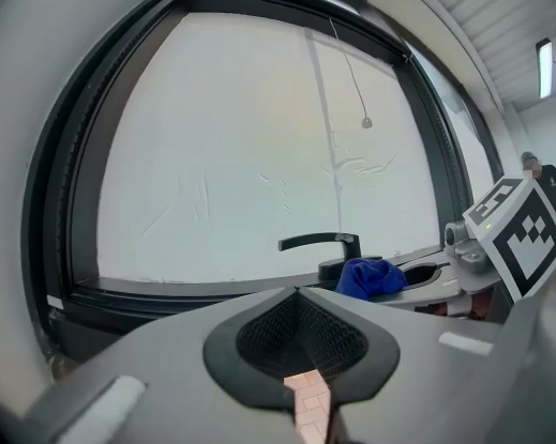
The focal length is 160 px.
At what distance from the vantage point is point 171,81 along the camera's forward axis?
0.222 meters

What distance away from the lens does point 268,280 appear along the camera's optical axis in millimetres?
224

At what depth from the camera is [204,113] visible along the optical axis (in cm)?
23.4

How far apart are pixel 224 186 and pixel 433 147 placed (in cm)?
60.7

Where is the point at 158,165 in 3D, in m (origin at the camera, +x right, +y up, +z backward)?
(-0.186, 0.084, -0.213)

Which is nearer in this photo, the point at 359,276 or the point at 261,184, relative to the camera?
the point at 359,276

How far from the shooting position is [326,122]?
289 mm

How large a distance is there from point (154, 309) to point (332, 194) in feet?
1.013

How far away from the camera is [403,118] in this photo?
371 mm

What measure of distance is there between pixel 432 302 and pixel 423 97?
665 millimetres

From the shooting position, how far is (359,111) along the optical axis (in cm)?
31.9

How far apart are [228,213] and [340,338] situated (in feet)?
0.680

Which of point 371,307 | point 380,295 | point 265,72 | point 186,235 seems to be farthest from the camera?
point 265,72

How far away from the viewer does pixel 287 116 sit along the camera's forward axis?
0.883 feet

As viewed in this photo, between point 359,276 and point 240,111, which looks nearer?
point 359,276

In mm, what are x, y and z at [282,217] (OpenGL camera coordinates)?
(7, 7, -252)

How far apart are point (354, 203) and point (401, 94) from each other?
21.22 inches

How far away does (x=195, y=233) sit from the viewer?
0.726 ft

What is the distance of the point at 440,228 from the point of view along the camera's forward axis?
0.354 m

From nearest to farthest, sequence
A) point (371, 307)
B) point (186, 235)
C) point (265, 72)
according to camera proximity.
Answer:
point (371, 307) < point (186, 235) < point (265, 72)

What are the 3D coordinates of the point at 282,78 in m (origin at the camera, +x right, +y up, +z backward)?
(0.003, 0.308, -0.275)

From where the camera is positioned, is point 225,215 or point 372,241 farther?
point 372,241

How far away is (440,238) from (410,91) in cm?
53.6
